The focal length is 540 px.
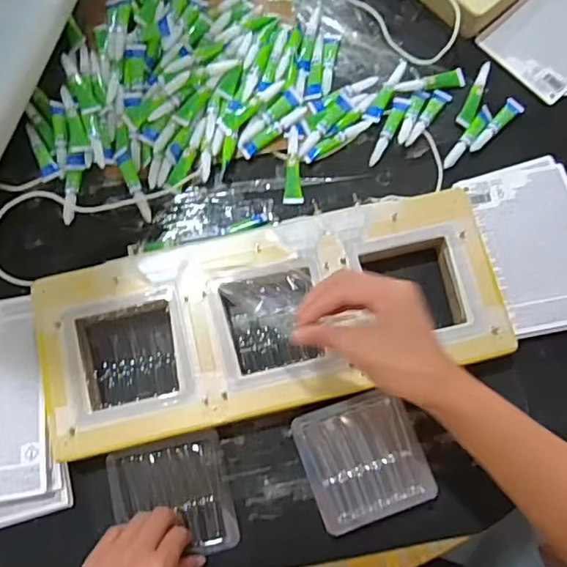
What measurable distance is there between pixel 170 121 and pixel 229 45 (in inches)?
4.34

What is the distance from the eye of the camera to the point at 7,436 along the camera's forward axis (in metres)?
0.486

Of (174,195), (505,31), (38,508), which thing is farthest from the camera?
(505,31)

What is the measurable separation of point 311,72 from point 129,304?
0.321 m

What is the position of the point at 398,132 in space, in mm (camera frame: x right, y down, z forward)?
(122, -160, 577)

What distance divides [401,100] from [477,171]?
11.1cm

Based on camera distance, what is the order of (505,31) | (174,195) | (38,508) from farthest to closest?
(505,31) > (174,195) > (38,508)

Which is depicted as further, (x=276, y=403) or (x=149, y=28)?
(x=149, y=28)

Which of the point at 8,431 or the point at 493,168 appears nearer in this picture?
the point at 8,431

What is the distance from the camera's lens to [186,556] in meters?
0.473

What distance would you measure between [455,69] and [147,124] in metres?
0.345

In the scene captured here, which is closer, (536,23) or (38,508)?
(38,508)

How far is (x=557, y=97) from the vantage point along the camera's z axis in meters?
0.601

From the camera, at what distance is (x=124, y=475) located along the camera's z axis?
492 millimetres

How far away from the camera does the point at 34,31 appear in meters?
0.539

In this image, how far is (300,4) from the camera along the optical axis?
0.624 m

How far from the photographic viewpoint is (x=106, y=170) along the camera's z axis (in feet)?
1.876

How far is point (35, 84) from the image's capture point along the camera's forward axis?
559 mm

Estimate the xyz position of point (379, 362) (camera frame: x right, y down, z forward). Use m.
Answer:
(0.068, 0.056, 0.386)

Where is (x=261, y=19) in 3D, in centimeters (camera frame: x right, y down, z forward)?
(-2.5, -29.3, 60.4)

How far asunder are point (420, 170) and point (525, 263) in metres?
0.145

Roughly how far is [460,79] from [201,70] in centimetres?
28.4

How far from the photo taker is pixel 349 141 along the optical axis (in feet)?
1.912
